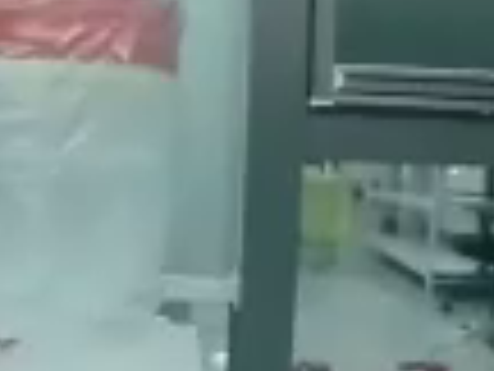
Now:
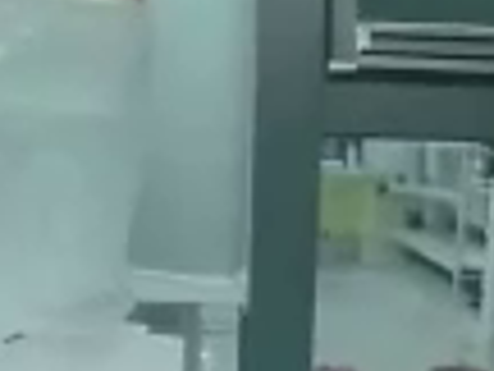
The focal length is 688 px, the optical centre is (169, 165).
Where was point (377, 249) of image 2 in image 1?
[352, 254]
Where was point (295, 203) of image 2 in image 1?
[280, 216]
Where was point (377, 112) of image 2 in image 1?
[352, 139]
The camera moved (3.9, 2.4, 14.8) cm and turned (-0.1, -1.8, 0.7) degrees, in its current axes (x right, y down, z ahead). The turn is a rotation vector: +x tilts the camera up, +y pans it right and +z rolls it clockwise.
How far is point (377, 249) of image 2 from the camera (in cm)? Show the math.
Match in image 1: (352, 254)
Lens distortion: too large to triangulate
Depth by eye ≈ 108.5 cm
